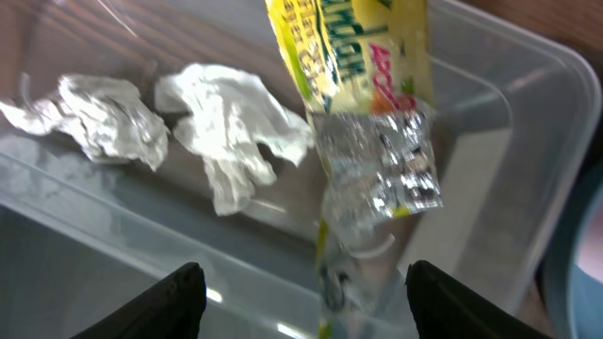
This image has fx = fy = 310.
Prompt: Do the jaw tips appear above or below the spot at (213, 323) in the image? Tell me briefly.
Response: In the image, the jaw tips are above the spot at (213, 323).

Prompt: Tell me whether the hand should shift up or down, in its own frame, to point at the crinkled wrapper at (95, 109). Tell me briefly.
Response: You'd move up.

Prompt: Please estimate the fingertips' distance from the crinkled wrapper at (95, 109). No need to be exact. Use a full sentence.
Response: The crinkled wrapper at (95, 109) sits 134 mm from the gripper's fingertips.

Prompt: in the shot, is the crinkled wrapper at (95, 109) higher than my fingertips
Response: Yes.

